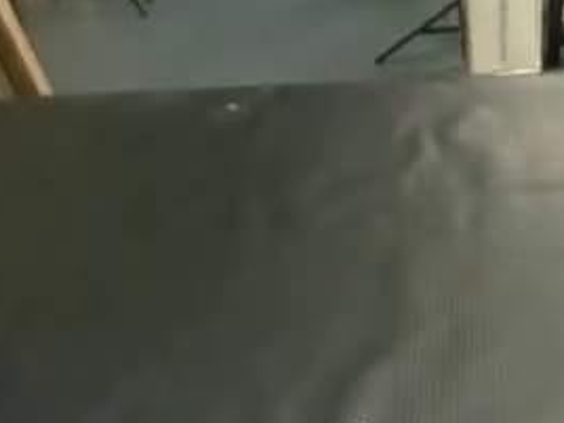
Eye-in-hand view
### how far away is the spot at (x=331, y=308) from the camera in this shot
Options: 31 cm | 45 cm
31 cm

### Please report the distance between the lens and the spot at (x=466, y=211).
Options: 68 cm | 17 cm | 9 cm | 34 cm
34 cm

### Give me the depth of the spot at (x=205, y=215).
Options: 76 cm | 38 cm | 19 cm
38 cm

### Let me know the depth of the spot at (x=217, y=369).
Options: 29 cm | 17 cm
29 cm

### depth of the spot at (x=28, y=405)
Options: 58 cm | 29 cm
29 cm

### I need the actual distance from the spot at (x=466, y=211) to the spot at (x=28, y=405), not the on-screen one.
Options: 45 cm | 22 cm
22 cm

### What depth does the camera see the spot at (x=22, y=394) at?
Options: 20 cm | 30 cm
30 cm

